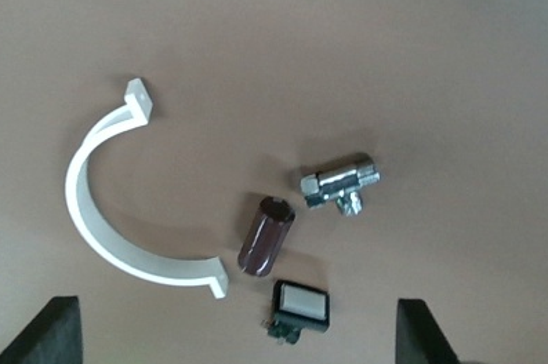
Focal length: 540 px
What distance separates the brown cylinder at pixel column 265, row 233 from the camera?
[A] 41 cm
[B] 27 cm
A
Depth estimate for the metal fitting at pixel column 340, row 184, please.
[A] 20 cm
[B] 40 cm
B
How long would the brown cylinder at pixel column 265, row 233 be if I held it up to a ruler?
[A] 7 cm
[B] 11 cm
A
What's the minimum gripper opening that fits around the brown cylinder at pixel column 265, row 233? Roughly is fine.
3 cm
